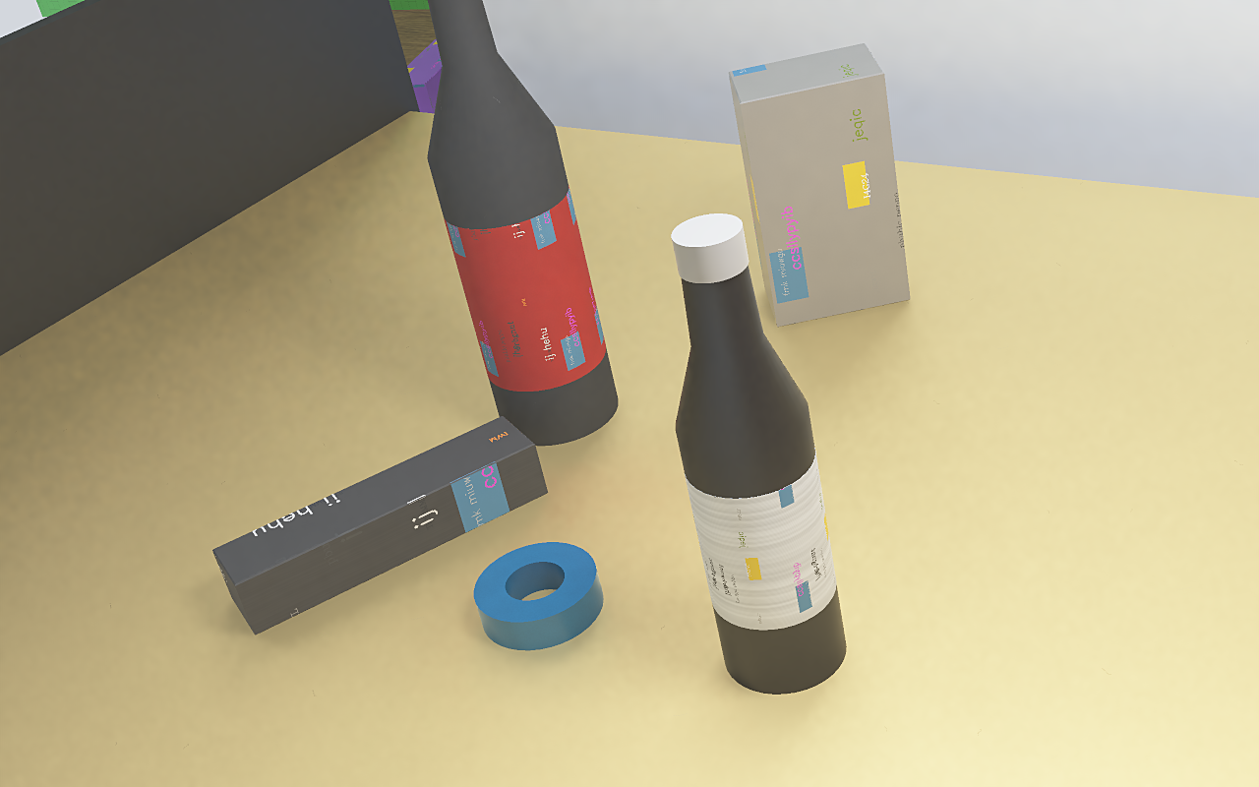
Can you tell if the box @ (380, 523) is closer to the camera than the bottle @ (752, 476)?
no
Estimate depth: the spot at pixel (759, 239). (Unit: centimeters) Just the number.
104.1
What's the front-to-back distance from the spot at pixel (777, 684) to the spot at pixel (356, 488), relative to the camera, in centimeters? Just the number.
16.3
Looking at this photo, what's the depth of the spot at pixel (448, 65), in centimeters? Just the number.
87.7
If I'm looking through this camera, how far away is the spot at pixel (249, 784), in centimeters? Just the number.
76.7
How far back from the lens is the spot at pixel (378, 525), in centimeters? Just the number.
88.1
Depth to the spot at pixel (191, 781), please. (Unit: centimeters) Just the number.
77.7
